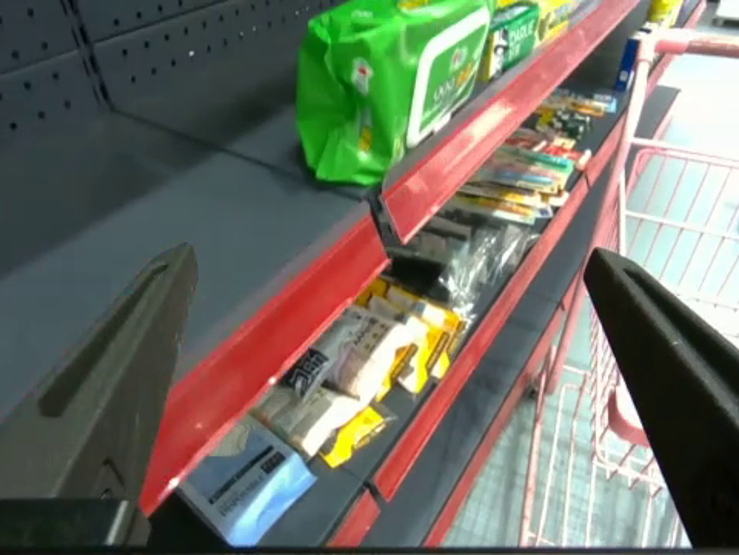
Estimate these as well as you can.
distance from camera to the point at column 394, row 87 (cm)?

28.8 cm

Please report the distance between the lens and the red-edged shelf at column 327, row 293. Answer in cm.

29.9 cm

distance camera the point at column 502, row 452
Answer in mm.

1157 mm

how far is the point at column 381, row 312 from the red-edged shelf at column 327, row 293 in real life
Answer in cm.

46.9 cm

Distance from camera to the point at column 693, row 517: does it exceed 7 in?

No

